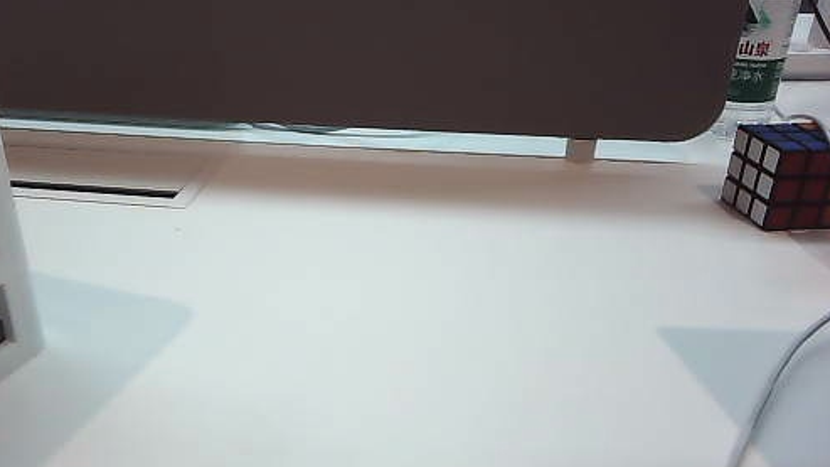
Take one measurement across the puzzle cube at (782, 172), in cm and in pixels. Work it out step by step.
Physical size ≈ 7.6 cm
Edges: (782, 122), (782, 230)
Size in pixels = 230 - 122 = 108 px
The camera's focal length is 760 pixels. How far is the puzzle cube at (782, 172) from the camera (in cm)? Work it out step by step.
Distance = focal length × physical size / size in pixels = 760 × 7.6 / 108 = 53.5 cm
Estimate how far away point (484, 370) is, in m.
0.398
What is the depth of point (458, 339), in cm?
42.4
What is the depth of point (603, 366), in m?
0.400
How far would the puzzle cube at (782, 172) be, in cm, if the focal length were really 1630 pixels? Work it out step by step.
Distance = focal length × physical size / size in pixels = 1630 × 7.6 / 108 = 114.7 cm
